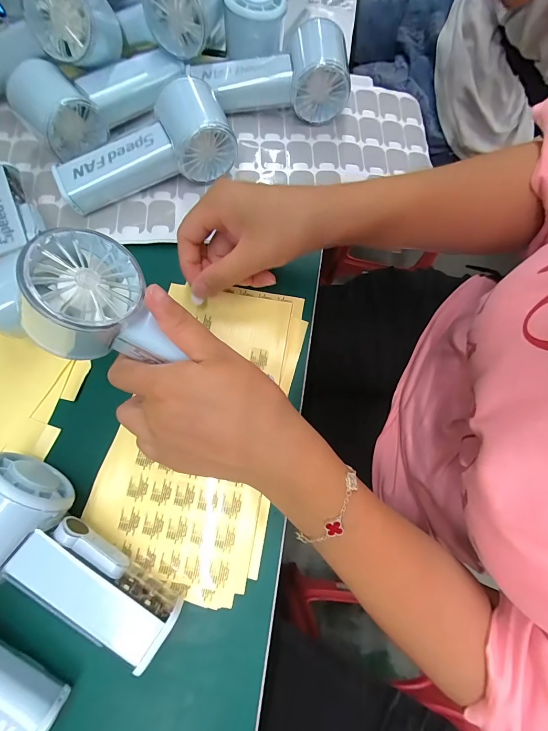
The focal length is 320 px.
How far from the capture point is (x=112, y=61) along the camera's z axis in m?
0.297

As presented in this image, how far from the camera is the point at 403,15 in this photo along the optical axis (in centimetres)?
56.9

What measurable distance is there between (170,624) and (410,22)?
897 millimetres

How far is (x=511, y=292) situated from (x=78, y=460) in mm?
319

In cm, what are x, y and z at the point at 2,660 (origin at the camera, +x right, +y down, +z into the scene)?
(-16.1, 17.5, 19.1)

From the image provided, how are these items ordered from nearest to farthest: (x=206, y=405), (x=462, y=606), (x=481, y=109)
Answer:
(x=206, y=405) → (x=462, y=606) → (x=481, y=109)

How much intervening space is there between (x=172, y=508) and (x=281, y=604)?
323 mm

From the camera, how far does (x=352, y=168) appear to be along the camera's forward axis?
32.1 centimetres

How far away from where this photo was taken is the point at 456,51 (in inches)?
20.52

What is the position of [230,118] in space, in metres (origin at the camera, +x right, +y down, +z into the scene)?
(-0.045, -0.254, 0.333)

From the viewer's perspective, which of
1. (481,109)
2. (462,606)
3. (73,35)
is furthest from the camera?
(481,109)

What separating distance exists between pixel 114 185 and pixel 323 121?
21.5 centimetres

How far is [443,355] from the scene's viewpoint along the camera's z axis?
0.343 m

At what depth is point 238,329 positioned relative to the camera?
0.272m

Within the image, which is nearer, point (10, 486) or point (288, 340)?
point (10, 486)

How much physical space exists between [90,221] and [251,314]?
170 millimetres

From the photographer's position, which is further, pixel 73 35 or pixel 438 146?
pixel 438 146

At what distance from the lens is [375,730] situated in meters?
0.352

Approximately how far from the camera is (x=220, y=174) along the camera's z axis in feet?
0.993

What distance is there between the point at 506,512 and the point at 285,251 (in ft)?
0.680

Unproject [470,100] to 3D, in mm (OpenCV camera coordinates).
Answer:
(327, -441, 537)

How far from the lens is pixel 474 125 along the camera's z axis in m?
0.558
